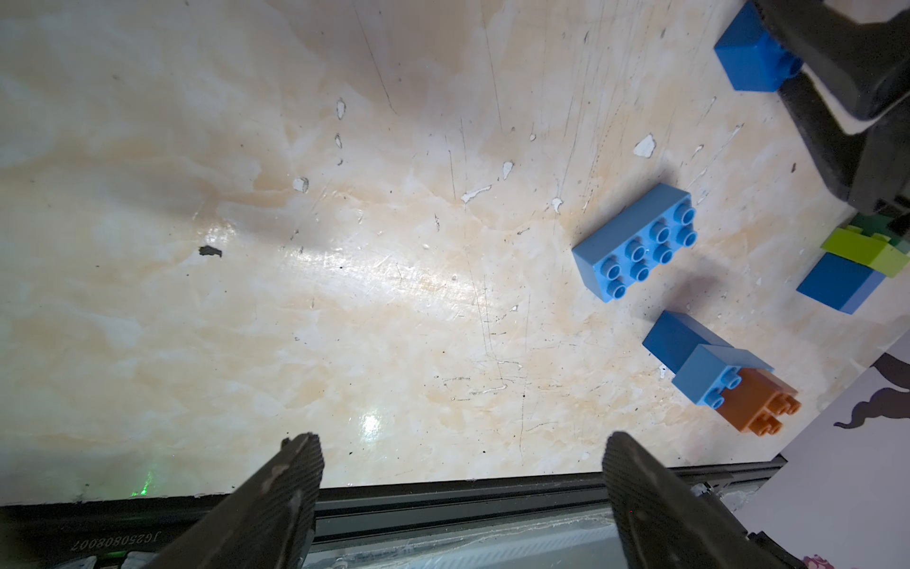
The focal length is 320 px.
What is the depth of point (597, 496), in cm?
36.9
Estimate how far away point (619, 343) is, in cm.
24.5
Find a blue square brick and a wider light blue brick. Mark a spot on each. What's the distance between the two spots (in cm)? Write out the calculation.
Blue square brick: at (756, 62), depth ≈ 14.6 cm
Wider light blue brick: at (640, 240), depth ≈ 17.1 cm
Offset across the image ≈ 8.4 cm
Depth offset = 17.1 − 14.6 = 2.5 cm
Total distance = √(offset across the image² + depth offset²) = √(8.4² + 2.5²) = 8.8 cm
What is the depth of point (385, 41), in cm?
11.2
